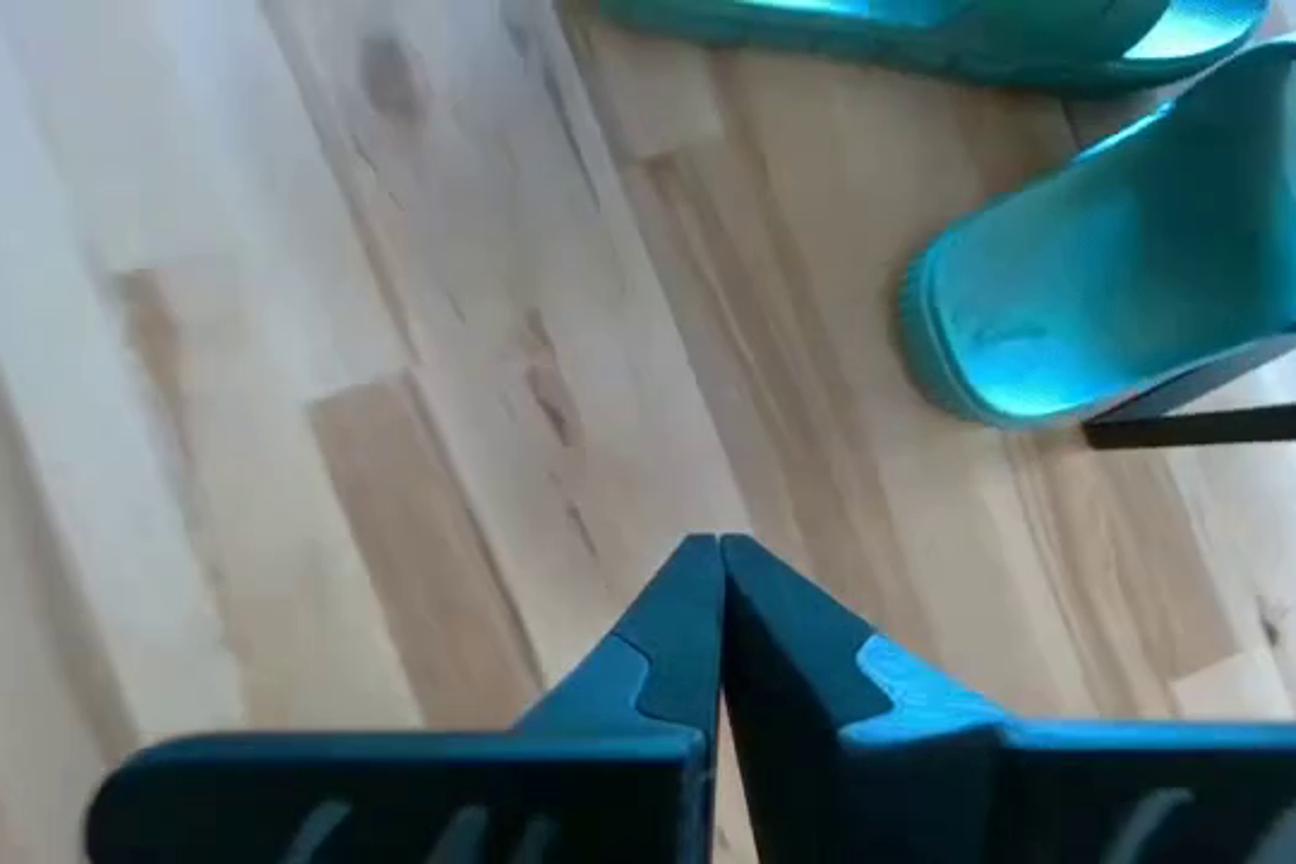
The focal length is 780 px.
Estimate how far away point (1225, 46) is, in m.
0.294
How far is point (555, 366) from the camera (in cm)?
28.0
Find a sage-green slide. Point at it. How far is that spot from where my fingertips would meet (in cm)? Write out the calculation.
Where the fingertips would meet: at (728, 570), depth ~ 10.9 cm
Sage-green slide: at (1201, 243), depth ~ 28.4 cm
Ahead = object depth - fingertip depth = 28.4 - 10.9 = 17.5 cm
Right of the fingertips ~ 19.1 cm
Down from the fingertips ~ -9.0 cm
Total distance = sqrt(ahead**2 + right**2 + down**2) = sqrt(17.5**2 + 19.1**2 + (-9.0)**2) = 27.4 cm
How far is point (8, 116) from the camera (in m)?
0.263
